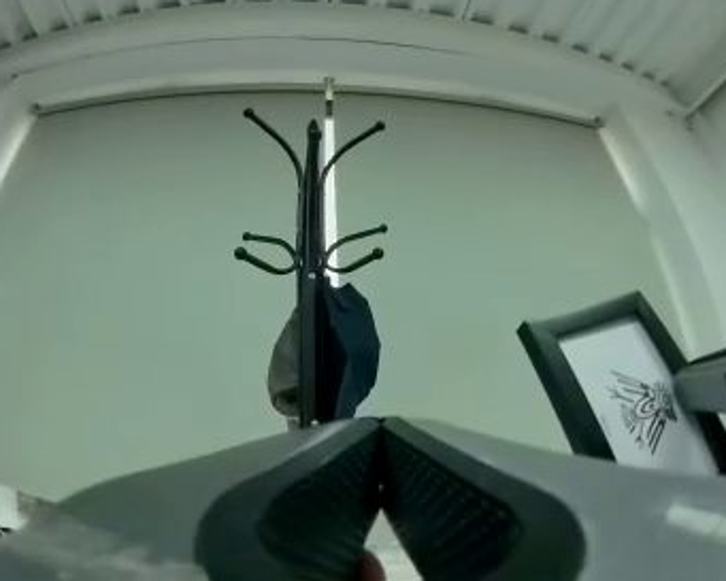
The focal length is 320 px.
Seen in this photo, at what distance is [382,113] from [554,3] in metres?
1.156

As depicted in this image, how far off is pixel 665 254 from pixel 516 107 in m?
1.129

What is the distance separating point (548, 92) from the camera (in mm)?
1436

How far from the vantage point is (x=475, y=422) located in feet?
3.282

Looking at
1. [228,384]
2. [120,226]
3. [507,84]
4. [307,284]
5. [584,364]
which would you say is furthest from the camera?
[507,84]

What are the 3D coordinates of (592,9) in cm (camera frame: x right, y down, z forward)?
(126.4, -149.6, 111.5)

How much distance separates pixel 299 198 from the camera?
61.4 centimetres

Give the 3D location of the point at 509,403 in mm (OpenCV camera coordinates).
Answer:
(500, 396, 1030)

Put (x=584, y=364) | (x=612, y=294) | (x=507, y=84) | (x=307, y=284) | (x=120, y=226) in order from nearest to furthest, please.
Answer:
(x=584, y=364) → (x=307, y=284) → (x=120, y=226) → (x=612, y=294) → (x=507, y=84)

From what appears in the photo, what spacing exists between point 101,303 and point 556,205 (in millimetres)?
1923

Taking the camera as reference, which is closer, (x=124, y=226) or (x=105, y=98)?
(x=124, y=226)

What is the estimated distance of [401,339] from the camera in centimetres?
105.9

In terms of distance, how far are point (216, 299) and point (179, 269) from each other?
0.596 ft

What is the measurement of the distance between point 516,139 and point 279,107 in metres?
1.188

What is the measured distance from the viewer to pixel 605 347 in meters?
0.185

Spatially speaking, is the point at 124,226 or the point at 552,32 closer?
the point at 124,226

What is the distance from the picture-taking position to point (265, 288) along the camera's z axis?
1.056 metres

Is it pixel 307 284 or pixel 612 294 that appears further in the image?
pixel 612 294

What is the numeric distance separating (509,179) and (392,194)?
0.580 meters

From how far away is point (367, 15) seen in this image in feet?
3.946

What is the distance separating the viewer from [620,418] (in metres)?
0.157

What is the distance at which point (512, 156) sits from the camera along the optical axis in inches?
54.45

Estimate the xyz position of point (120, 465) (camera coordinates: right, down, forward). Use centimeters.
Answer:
(-75.6, 56.8, 82.1)
